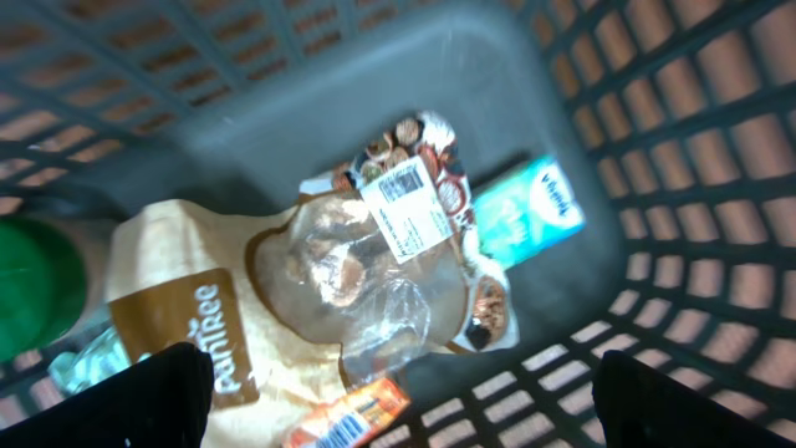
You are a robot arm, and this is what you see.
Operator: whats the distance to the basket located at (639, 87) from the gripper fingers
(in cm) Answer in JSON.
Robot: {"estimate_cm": 19.5}
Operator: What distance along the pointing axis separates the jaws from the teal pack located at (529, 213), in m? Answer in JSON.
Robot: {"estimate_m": 0.157}
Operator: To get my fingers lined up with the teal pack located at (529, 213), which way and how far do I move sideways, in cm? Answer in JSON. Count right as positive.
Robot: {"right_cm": 8.0}
